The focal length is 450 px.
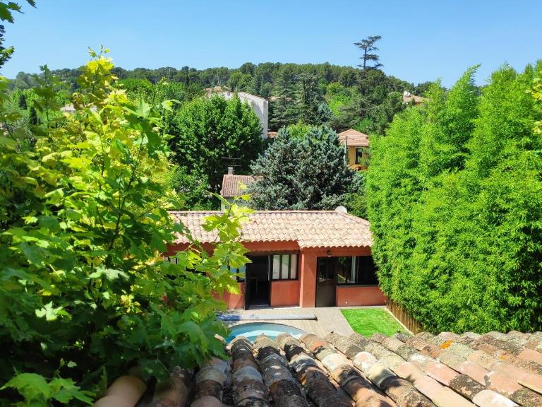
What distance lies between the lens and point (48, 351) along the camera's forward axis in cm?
223

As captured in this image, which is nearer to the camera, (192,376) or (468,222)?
(192,376)

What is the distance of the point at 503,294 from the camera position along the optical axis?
28.9 ft

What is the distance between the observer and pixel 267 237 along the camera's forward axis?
1579cm

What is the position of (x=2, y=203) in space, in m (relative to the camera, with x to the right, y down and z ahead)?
(-1.48, 0.00, 2.50)

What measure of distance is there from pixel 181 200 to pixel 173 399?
1.43m

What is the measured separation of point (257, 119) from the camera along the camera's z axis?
117 feet

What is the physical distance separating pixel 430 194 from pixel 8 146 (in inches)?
431

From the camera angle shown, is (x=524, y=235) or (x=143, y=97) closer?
(x=143, y=97)

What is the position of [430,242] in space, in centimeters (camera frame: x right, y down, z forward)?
(421, 103, 1165)

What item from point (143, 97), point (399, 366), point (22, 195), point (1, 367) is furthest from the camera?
point (399, 366)

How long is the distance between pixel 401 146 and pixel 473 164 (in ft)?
15.1

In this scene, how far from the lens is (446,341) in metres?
5.80

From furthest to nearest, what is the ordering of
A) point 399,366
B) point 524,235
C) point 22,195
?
point 524,235
point 399,366
point 22,195

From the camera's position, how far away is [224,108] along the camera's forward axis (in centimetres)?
3423

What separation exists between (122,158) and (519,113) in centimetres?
938

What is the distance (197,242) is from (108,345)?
853 mm

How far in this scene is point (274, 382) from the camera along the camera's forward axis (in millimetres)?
3356

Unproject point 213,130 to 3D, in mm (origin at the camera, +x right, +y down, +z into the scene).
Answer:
(-4218, -5379, 32963)

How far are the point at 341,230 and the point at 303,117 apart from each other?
44.5m

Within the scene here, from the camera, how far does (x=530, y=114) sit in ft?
31.2

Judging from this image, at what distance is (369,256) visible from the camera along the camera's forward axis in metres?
16.9

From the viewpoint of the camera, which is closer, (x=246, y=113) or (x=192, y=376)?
(x=192, y=376)
